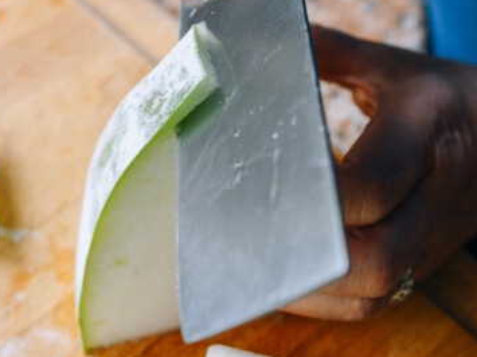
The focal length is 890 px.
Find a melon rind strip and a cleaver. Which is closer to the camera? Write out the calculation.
Melon rind strip: pixel (137, 136), depth ~ 35.0 cm
Cleaver: pixel (253, 146), depth ~ 29.9 cm
Depths: 29.9 < 35.0
Closer to the camera: cleaver
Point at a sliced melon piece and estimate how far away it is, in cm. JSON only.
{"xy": [137, 204], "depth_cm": 37.0}
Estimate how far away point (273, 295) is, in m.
0.26
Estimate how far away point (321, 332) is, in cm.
41.9
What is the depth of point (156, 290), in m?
0.41
